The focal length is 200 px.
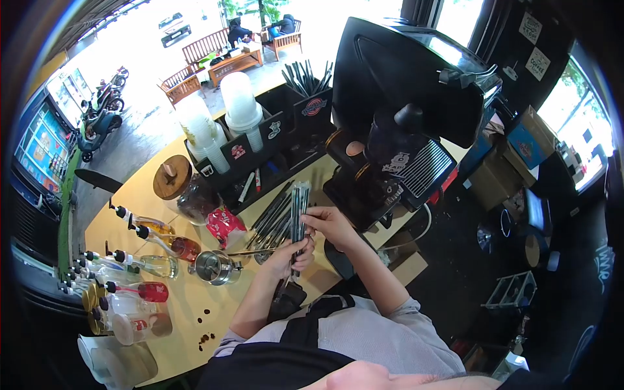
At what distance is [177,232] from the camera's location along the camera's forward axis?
21.78 inches

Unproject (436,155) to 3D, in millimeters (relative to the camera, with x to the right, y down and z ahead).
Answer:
(422, -159, 593)

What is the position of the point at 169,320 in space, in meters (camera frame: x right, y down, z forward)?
(-0.482, 0.392, 0.432)

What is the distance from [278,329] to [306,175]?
1.545ft

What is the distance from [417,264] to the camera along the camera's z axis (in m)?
1.209

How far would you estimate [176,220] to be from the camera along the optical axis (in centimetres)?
57.2

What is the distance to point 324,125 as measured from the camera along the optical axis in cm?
67.2

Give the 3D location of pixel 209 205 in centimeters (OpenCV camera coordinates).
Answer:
(-31.4, 1.4, 53.1)

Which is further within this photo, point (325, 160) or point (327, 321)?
point (325, 160)

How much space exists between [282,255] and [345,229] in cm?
14.0

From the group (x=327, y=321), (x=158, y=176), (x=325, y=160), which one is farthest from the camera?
(x=325, y=160)

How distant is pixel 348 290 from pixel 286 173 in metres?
0.448

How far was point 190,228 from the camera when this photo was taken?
21.94 inches

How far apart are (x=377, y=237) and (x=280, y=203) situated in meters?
0.313

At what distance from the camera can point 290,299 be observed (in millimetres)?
492

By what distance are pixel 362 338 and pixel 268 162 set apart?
0.573 metres

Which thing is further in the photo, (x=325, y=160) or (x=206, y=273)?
(x=325, y=160)

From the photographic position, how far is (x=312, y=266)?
54.3 cm

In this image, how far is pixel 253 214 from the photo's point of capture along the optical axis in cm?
58.9

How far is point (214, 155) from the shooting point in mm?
414

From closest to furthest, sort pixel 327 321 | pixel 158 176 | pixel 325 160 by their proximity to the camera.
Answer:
pixel 327 321 < pixel 158 176 < pixel 325 160

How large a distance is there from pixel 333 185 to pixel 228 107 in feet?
1.216
